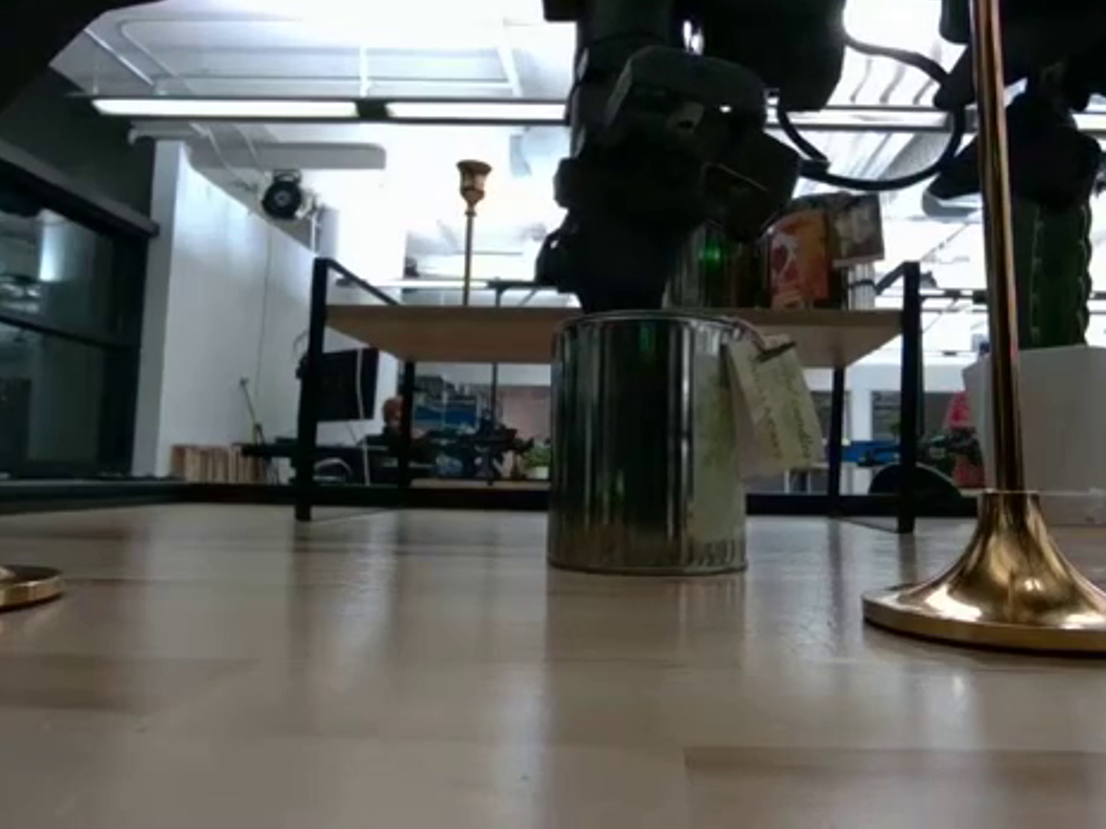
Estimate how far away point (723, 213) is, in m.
0.392
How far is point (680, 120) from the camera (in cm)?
29.8
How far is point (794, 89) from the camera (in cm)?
39.5
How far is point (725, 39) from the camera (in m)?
0.373
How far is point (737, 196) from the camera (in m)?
0.377
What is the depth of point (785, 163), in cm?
37.3
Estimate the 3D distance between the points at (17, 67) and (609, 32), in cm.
30.0
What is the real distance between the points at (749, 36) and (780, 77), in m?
0.026
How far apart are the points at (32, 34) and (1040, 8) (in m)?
0.480
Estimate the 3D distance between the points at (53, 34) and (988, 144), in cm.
48.0
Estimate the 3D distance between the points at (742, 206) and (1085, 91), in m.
0.179
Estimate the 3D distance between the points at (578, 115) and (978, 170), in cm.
20.2
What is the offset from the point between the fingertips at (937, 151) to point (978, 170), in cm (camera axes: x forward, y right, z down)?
2.1, 2.9, 0.3
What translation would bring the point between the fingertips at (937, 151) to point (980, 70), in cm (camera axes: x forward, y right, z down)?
-2.9, 0.7, -2.6
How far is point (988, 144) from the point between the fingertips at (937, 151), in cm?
5.1
